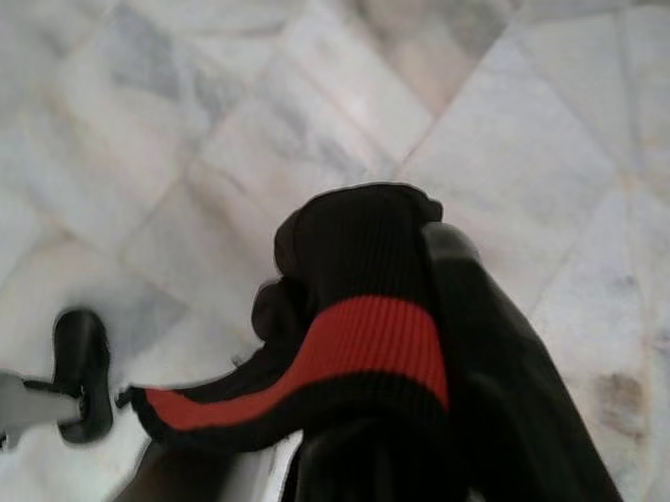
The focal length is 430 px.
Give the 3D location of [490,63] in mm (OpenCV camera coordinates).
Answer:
(275, -328, 750)

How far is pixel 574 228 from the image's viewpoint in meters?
0.73

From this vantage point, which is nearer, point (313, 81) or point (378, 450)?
point (378, 450)

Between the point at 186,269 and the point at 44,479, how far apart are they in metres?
0.35

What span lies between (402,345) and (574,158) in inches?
31.65

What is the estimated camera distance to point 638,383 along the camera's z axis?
716mm

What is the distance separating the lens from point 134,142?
65.7cm

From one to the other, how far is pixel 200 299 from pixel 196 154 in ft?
0.75

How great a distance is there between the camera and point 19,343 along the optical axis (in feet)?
2.00

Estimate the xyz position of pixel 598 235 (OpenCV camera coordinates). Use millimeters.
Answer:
(457, -20, 735)

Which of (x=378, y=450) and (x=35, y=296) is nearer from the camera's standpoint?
(x=378, y=450)

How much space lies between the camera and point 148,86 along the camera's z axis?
0.67 metres

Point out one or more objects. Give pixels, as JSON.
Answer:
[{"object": "red band", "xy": [356, 350]}]

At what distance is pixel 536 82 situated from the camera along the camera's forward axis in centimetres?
75.8

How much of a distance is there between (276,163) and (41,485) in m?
0.57

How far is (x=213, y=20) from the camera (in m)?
0.70

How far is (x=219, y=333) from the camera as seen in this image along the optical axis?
63.6 centimetres

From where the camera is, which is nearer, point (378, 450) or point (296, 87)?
point (378, 450)
